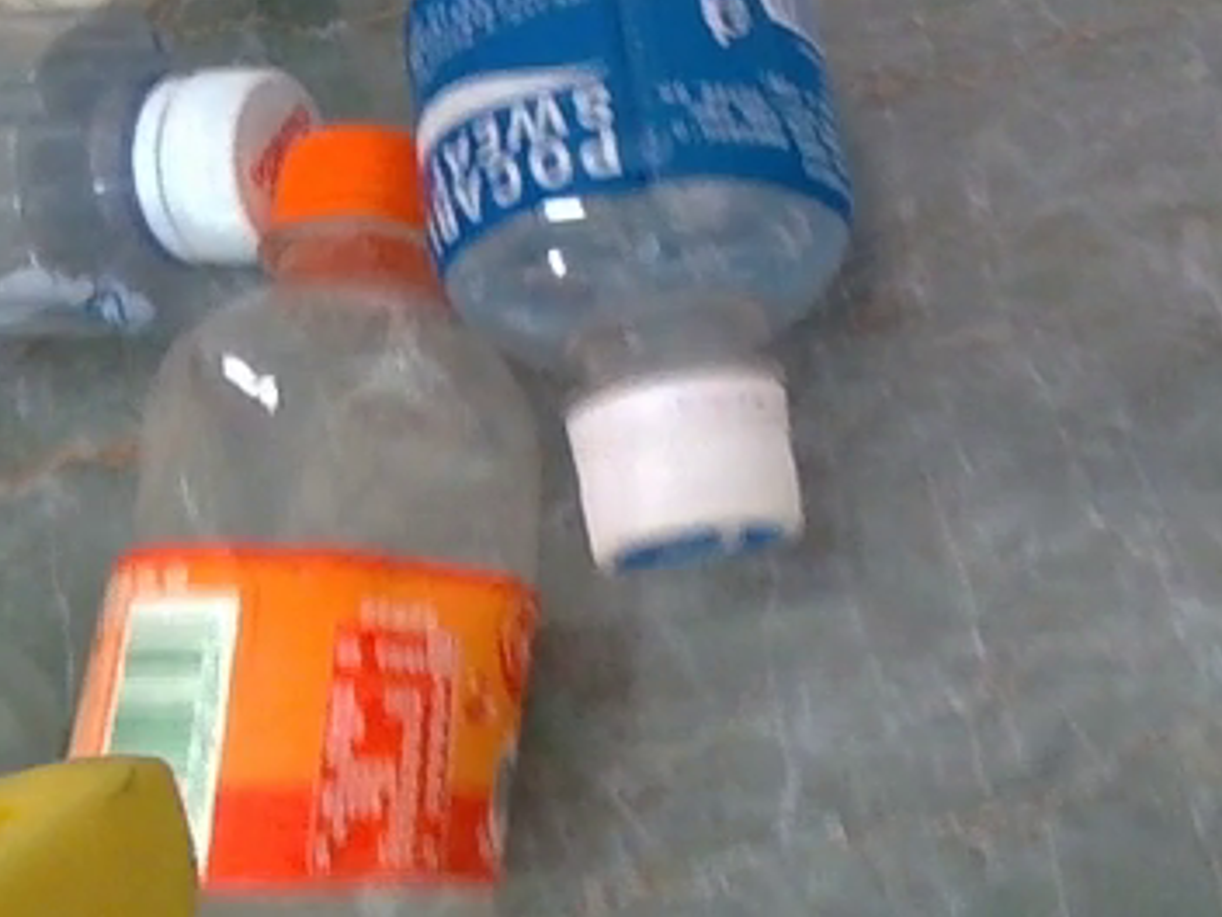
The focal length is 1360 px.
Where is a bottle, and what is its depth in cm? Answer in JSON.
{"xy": [640, 196], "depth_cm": 17.6}
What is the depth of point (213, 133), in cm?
21.5
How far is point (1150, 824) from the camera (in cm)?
19.6
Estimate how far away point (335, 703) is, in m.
0.17
